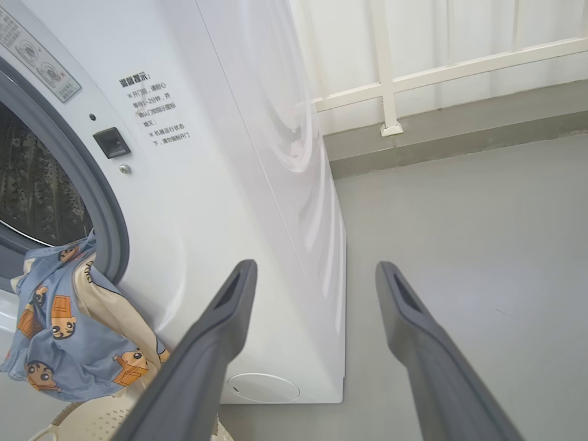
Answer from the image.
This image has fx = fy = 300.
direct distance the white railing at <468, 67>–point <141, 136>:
837 millimeters
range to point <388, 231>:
659 millimeters
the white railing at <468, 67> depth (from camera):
741 millimeters
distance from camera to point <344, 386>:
457 millimeters
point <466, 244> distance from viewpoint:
568 millimeters
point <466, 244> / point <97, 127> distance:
599 millimeters
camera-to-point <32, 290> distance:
353 millimeters
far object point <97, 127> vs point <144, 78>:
point <97, 127>
